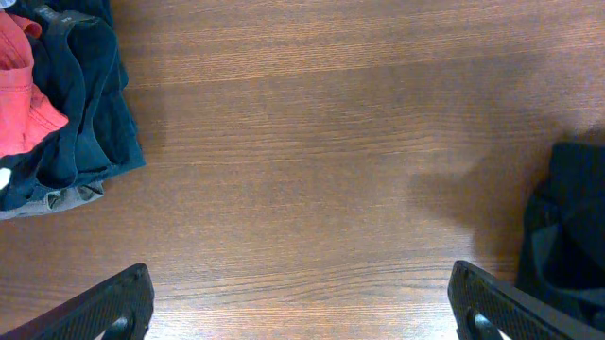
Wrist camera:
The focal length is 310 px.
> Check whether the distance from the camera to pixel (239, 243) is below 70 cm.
yes
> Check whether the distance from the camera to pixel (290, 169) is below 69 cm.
yes
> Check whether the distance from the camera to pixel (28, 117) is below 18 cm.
no
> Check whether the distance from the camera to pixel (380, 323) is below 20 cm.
no
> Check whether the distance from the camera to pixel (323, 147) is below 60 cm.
yes
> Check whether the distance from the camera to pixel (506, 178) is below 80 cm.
yes
